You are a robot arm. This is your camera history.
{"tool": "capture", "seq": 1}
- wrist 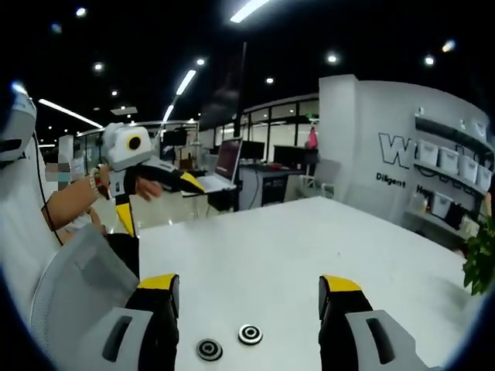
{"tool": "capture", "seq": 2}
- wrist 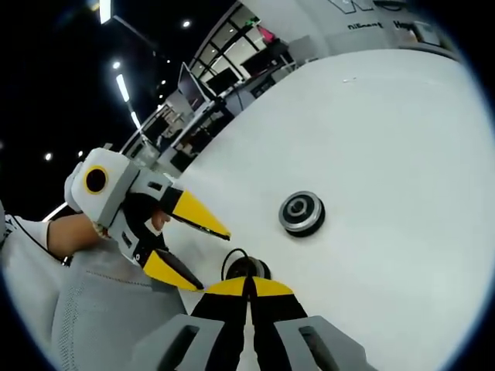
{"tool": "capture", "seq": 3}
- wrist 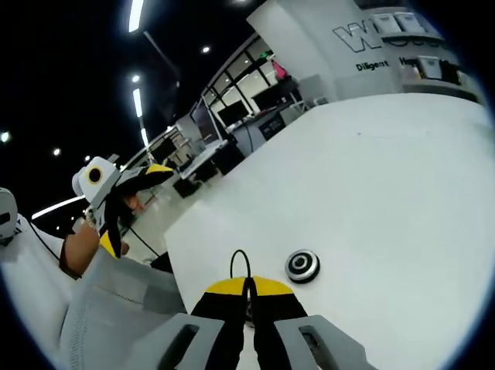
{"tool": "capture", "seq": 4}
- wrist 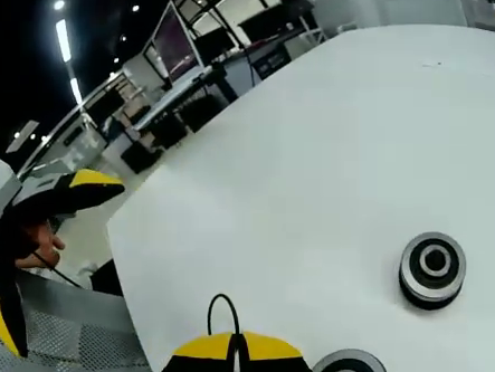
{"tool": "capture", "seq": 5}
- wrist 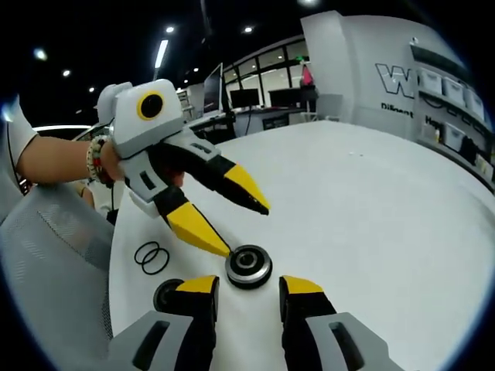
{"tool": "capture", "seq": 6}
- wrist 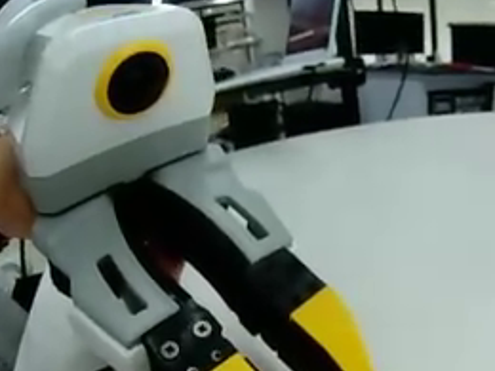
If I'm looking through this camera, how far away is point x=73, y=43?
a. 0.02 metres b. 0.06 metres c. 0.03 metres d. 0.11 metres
d. 0.11 metres

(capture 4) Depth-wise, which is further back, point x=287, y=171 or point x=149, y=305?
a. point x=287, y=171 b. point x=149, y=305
a. point x=287, y=171

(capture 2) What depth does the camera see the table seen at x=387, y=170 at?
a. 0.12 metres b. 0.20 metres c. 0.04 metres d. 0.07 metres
a. 0.12 metres

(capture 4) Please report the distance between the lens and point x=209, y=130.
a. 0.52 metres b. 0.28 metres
a. 0.52 metres

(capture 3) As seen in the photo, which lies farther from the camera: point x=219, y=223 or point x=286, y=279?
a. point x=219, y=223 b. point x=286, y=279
a. point x=219, y=223

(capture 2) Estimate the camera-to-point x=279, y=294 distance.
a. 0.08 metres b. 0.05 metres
a. 0.08 metres

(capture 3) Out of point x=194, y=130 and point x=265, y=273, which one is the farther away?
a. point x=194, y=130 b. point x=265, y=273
a. point x=194, y=130

